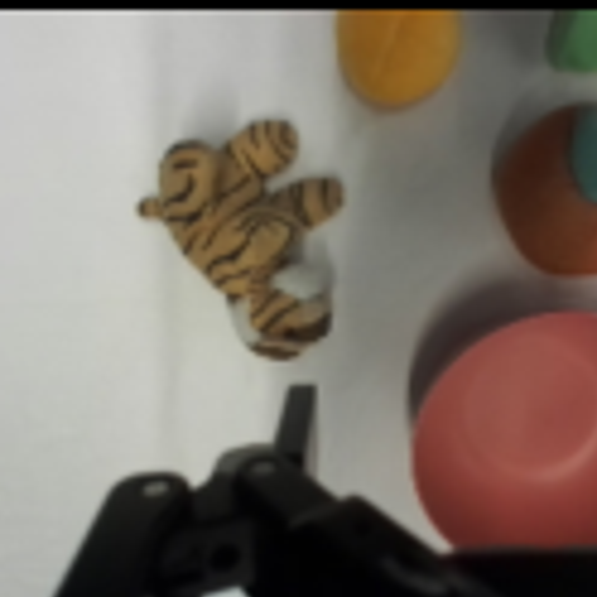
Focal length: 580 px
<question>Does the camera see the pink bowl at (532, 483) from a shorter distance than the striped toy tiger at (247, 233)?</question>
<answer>No</answer>
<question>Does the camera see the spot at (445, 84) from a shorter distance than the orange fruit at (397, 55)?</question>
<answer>No</answer>
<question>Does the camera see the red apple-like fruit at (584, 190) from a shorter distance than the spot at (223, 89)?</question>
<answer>Yes</answer>
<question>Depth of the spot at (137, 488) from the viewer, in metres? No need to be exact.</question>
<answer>0.10</answer>
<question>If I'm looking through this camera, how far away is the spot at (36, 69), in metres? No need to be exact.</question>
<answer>0.37</answer>
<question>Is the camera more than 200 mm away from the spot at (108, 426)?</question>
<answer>Yes</answer>
